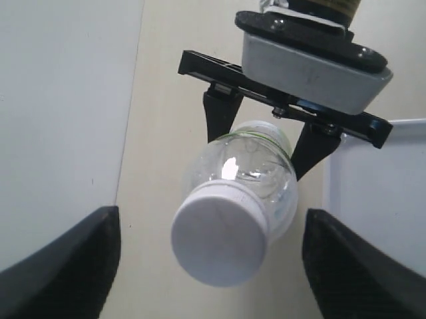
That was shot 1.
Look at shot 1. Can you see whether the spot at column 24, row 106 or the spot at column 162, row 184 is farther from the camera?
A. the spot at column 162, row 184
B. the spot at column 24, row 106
A
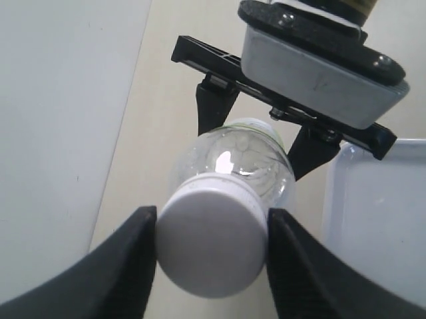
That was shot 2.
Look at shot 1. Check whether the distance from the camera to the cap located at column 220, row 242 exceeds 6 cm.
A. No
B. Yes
B
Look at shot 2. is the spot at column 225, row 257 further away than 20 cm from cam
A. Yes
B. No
B
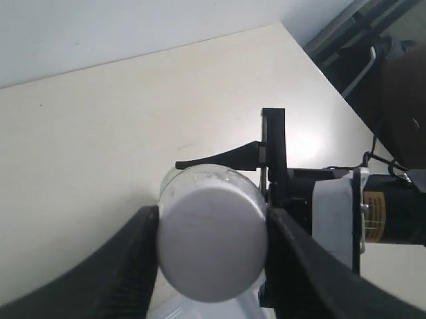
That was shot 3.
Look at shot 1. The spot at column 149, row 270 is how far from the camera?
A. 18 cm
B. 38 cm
B
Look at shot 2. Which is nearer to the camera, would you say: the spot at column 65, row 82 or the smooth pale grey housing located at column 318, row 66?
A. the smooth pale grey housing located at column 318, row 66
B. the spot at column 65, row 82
A
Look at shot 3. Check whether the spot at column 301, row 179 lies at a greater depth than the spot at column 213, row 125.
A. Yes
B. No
B
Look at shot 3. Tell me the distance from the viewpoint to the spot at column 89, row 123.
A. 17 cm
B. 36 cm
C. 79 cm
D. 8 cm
B
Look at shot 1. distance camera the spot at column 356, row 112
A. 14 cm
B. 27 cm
A
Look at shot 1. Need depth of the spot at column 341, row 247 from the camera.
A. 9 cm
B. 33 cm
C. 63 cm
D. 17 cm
A
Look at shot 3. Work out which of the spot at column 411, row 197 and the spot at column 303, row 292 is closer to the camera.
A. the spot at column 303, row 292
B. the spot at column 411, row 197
A
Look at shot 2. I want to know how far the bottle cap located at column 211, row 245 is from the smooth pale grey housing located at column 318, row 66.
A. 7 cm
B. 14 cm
A
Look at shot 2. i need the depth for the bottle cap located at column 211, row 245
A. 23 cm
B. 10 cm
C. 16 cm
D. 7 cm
B
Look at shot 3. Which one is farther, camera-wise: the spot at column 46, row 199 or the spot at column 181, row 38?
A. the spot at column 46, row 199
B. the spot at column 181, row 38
B
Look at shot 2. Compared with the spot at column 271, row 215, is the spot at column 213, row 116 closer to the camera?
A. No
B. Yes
A
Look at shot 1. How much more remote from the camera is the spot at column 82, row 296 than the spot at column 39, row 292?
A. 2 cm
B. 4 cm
A
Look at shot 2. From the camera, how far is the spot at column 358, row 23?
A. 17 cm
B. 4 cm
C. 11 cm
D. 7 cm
A
